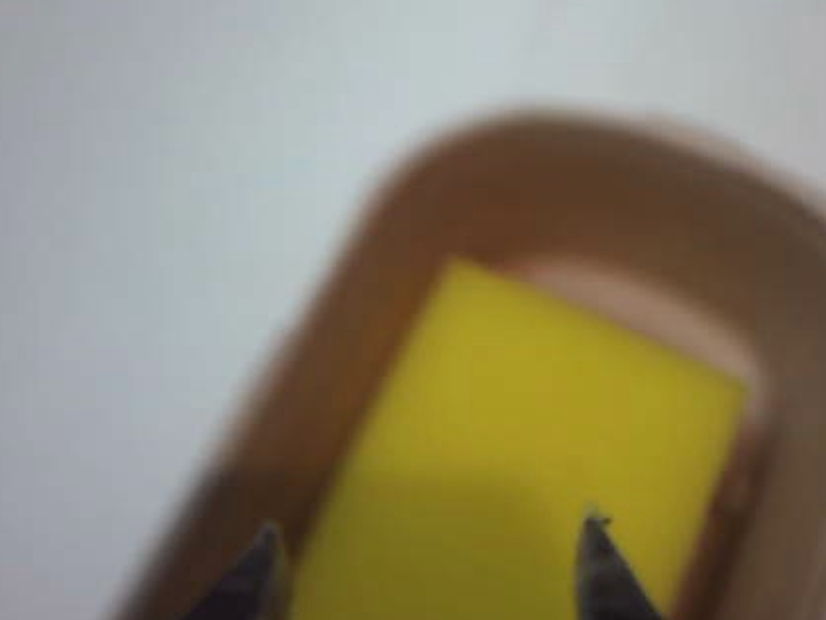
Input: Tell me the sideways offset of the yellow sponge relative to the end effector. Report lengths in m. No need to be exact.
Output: 0.01 meters to the right
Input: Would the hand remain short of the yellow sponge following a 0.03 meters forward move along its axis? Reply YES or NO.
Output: YES
